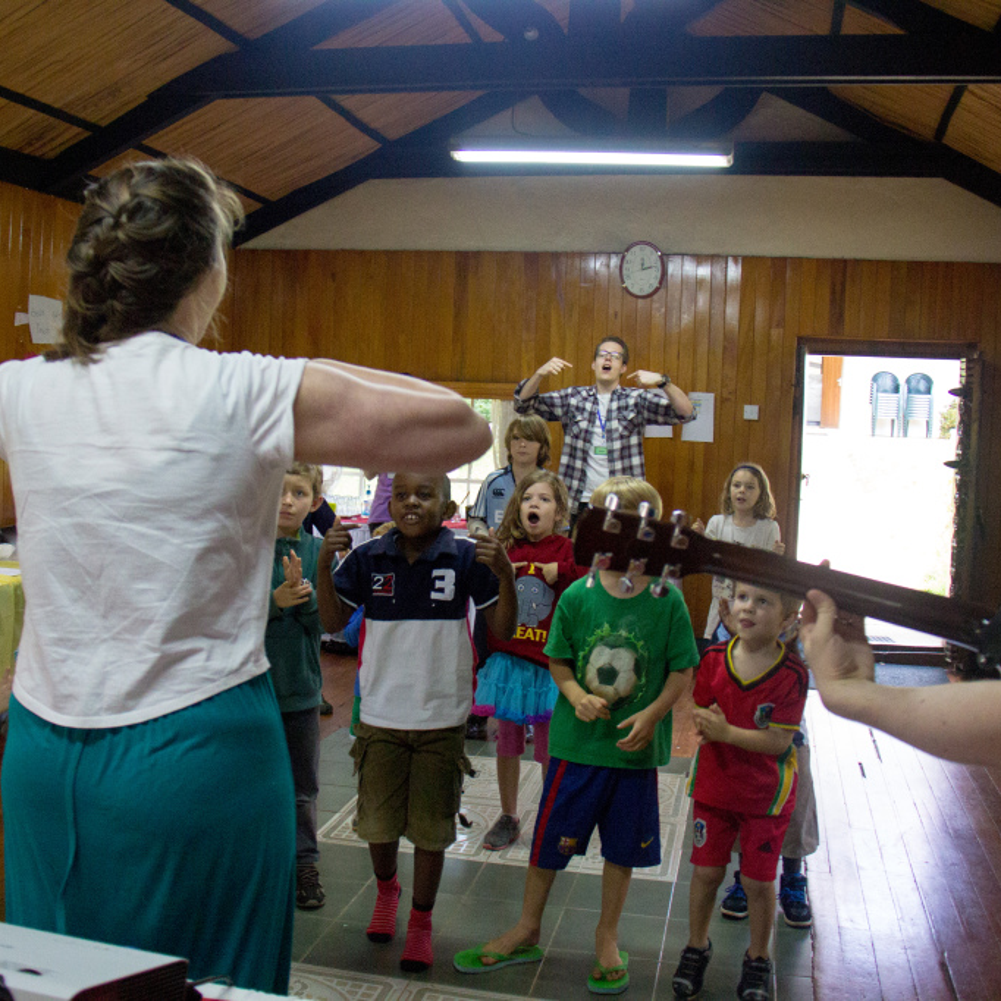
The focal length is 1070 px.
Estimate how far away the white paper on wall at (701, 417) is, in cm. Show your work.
Edges: (699, 391), (696, 442)
Real size ≈ 37.4 cm
Size in pixels = √((699 - 696)² + (442 - 391)²) = 51 px
Depth = focal length × real size / size in pixels = 1070 × 37.4 / 51 = 784.7 cm
